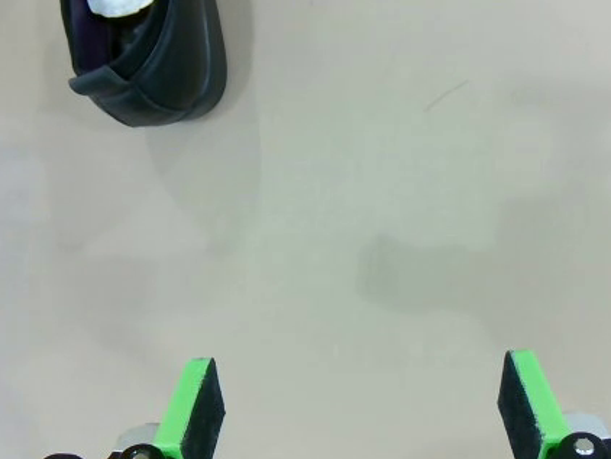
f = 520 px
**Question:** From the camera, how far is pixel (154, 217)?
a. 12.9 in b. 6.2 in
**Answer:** a

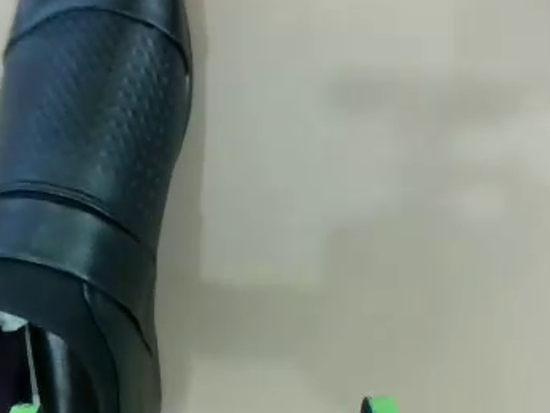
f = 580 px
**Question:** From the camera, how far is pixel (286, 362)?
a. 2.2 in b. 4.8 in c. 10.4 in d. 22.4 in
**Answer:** c

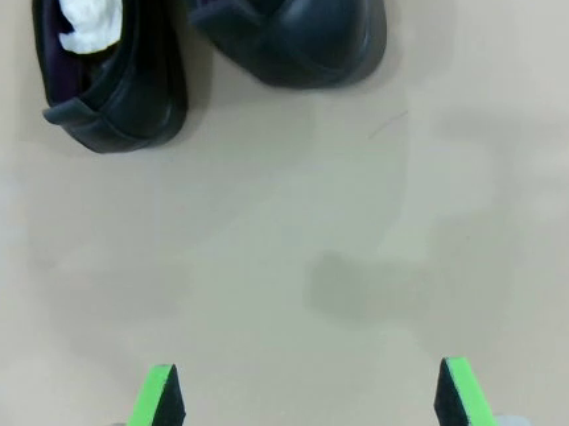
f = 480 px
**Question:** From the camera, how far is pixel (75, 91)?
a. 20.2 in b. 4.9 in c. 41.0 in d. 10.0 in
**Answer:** d

